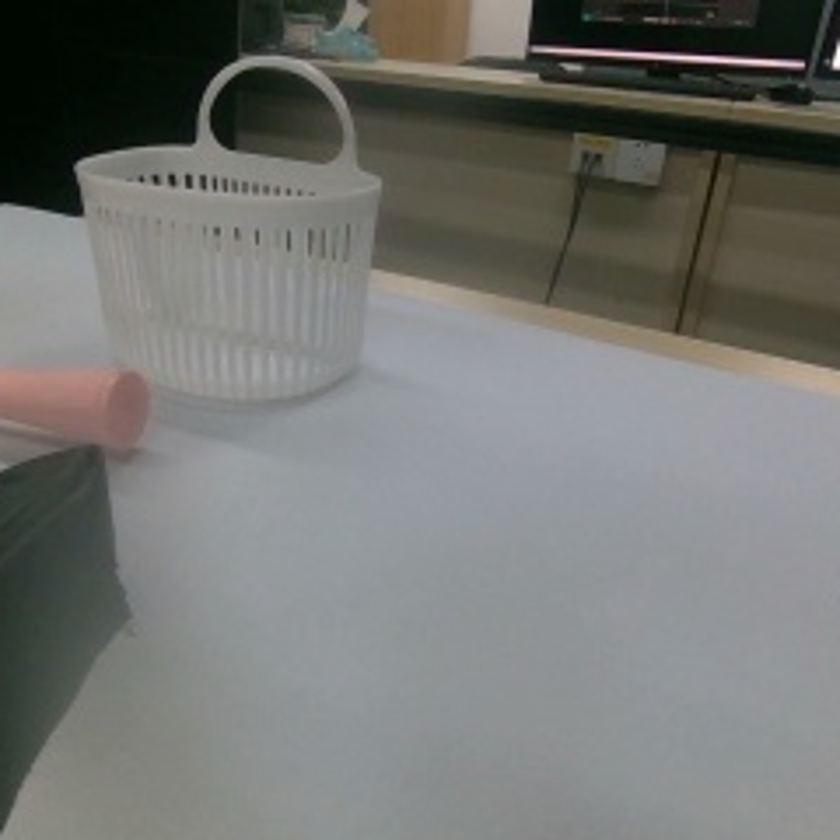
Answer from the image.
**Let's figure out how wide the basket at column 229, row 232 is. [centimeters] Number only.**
12.5

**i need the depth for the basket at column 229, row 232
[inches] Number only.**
11.9

